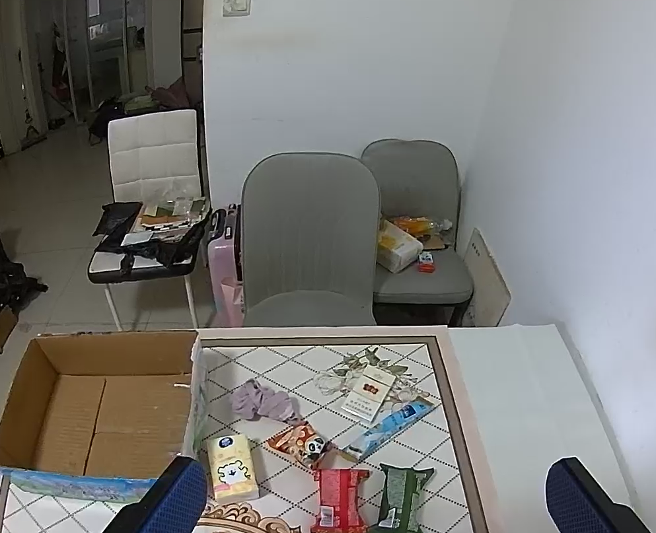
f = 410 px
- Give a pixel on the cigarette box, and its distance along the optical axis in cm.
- 370,397, 65 cm
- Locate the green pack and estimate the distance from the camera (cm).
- 400,503, 47 cm
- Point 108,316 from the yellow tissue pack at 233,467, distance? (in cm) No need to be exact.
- around 152 cm
